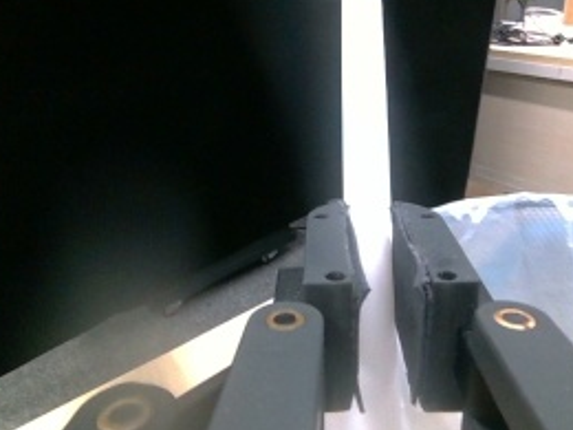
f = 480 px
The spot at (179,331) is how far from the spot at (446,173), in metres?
1.03 metres.

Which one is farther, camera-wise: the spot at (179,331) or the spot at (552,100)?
The spot at (179,331).

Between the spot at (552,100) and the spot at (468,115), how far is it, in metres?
0.34 metres.

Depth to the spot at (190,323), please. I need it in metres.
1.70 metres.

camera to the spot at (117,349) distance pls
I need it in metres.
1.61 metres.

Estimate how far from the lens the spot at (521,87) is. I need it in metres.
1.52 metres.

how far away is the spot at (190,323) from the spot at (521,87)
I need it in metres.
1.37 metres.

